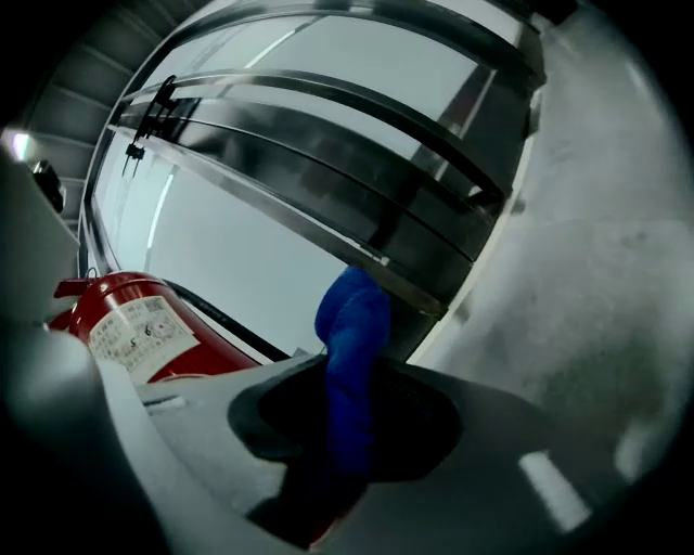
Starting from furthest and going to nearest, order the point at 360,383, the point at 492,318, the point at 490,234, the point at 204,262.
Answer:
the point at 204,262 → the point at 490,234 → the point at 492,318 → the point at 360,383

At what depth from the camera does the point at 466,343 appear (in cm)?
21.7

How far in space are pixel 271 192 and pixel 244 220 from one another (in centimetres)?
8.9

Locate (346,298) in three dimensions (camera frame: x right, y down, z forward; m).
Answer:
(-0.001, 0.013, 0.098)

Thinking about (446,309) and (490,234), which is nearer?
(446,309)

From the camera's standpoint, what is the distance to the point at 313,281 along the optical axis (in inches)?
12.85

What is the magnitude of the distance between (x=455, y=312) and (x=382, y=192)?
0.272 metres

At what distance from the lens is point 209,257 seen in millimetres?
333

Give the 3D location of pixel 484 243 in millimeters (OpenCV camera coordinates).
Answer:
(287, -71, 285)

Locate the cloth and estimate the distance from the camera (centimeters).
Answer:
(352, 326), 9.0 centimeters

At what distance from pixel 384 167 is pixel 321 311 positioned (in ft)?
1.008

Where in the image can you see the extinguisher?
[136, 326]

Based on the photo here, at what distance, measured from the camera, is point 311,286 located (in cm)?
32.8

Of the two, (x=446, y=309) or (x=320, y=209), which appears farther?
(x=320, y=209)

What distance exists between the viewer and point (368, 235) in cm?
30.2

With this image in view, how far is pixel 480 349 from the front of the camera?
186 millimetres

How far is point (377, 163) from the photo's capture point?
0.279 metres

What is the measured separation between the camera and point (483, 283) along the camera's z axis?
249mm

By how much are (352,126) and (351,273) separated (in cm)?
35.4
